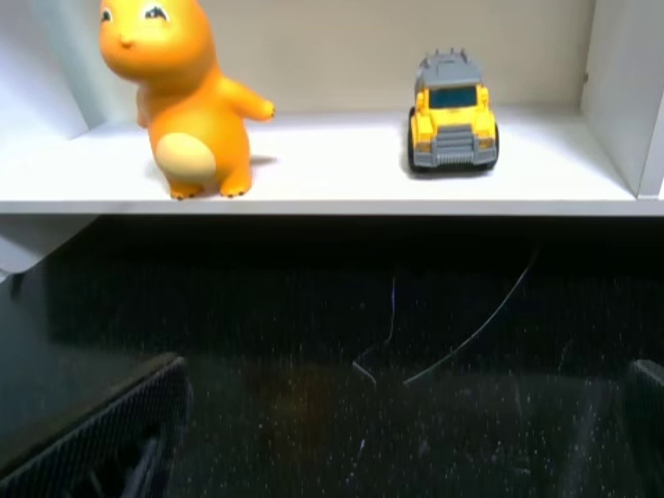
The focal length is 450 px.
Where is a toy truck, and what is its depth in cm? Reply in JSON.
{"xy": [453, 129], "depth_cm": 30.1}
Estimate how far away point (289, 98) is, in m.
0.473
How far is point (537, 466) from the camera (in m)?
0.236
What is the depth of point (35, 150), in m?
0.443
